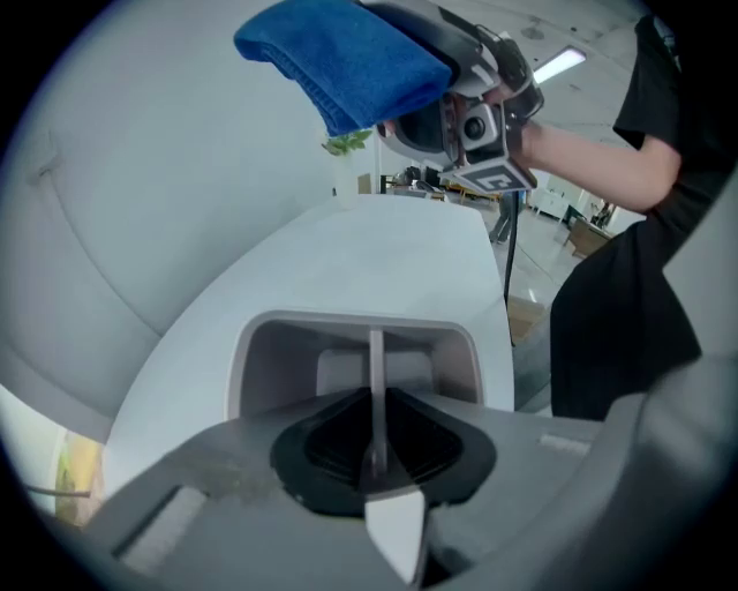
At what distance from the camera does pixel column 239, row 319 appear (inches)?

10.3

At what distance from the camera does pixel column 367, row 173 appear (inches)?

49.3

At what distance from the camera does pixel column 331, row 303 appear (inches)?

10.8

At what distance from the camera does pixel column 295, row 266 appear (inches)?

13.8

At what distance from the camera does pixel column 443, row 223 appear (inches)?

18.6

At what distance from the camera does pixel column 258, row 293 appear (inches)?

11.9

